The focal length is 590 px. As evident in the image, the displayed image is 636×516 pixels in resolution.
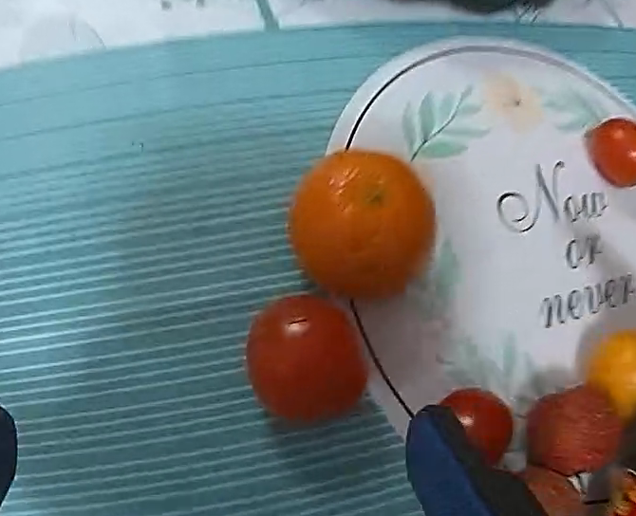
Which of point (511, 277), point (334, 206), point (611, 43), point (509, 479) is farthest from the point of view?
point (611, 43)

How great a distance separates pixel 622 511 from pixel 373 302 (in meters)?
0.110

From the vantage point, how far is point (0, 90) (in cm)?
19.6

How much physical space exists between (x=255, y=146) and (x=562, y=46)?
0.569 ft

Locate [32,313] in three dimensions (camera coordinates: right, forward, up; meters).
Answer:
(-0.089, 0.167, -0.018)

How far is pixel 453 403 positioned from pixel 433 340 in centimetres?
3.1

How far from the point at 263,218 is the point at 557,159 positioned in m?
0.131

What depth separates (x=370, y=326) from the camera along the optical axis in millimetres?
188

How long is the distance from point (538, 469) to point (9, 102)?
22.4 centimetres

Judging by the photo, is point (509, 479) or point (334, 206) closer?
point (509, 479)

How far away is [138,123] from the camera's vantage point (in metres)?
0.201

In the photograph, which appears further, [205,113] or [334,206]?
[205,113]

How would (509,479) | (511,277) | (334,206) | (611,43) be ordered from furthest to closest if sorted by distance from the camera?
(611,43) → (511,277) → (334,206) → (509,479)

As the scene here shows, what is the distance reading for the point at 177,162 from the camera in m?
0.198

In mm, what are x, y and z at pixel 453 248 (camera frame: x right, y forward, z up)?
(49, 206, 4)

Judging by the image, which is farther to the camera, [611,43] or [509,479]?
[611,43]

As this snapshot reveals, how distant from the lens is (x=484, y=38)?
10.01 inches

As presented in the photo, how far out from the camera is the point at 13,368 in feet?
0.523

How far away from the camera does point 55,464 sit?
15.2 cm

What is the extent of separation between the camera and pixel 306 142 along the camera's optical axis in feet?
0.691

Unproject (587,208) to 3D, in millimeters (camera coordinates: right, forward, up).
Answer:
(114, 227, 20)

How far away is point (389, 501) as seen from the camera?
0.168 metres

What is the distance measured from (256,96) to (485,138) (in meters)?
0.094
